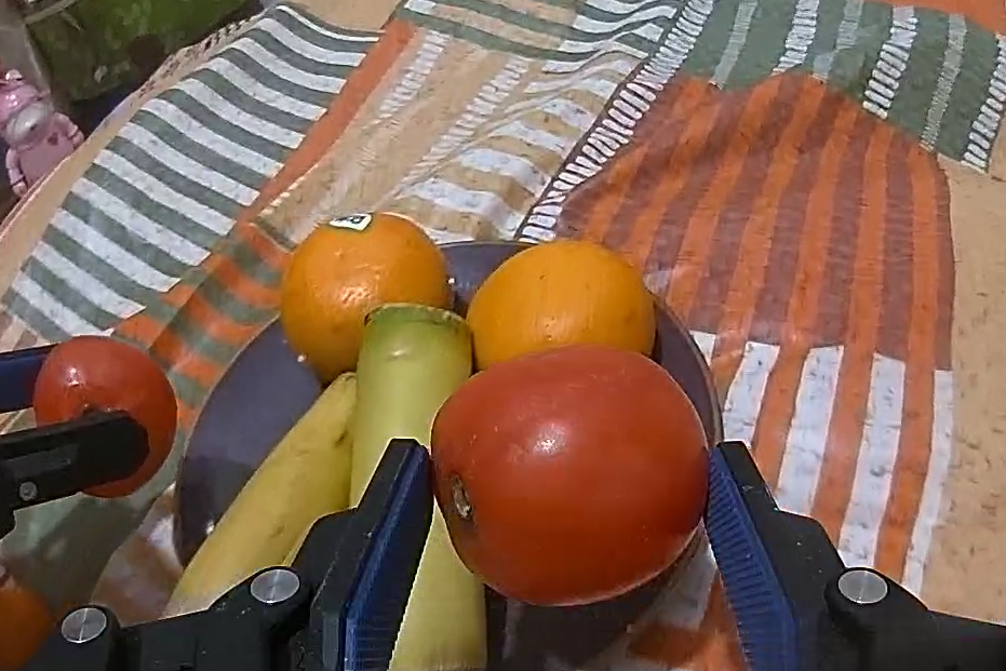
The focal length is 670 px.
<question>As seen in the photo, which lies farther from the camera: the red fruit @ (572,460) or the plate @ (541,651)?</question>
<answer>plate</answer>
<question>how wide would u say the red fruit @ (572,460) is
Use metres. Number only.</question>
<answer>0.05</answer>
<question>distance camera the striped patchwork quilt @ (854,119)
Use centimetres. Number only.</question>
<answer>32</answer>
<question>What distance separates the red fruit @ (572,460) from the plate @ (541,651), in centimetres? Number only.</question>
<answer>9</answer>
